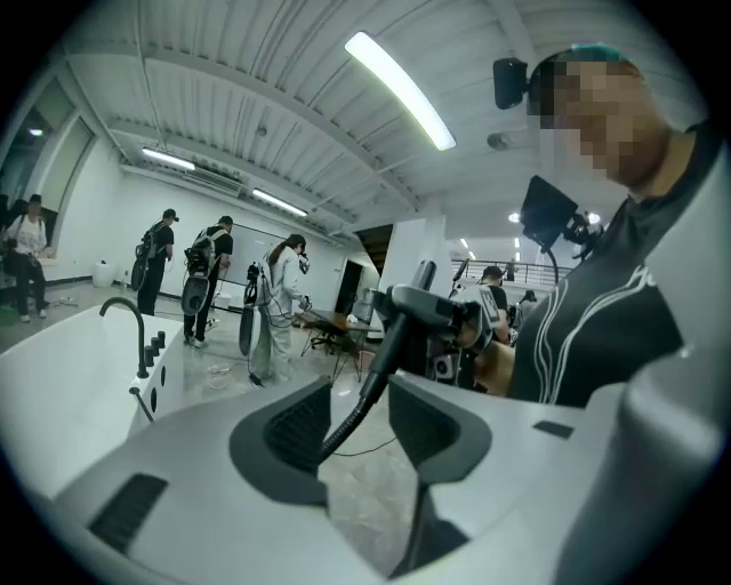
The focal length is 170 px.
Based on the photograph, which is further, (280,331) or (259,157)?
(259,157)

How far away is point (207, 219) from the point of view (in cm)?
281.6

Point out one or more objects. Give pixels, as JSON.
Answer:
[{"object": "hose", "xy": [368, 383]}]

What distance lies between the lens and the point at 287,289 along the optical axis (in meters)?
1.312

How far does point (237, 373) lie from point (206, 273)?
3.503 ft

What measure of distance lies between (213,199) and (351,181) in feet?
10.303

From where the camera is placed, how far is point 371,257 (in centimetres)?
436.6

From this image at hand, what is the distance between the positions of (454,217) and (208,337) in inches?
158.52

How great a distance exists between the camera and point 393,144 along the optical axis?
61.08 inches

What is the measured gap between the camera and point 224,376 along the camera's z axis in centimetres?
126.4

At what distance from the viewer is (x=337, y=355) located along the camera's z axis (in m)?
2.694

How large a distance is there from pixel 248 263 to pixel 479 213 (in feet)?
11.417

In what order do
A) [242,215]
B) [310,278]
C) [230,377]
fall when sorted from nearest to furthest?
[230,377] → [242,215] → [310,278]

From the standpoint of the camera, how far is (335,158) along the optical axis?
6.425 ft

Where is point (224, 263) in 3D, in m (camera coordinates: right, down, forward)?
(-1.599, -0.331, 1.684)

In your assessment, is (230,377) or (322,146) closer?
(230,377)

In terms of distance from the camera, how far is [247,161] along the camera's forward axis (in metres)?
2.111

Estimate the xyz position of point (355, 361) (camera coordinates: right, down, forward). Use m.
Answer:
(-0.094, 1.102, 2.595)
